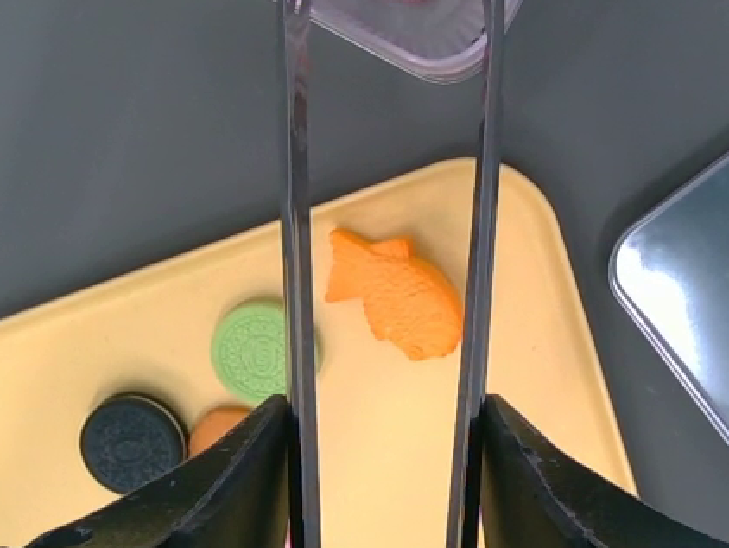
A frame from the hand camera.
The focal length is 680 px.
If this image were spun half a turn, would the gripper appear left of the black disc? yes
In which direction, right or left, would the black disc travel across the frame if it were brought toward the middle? right
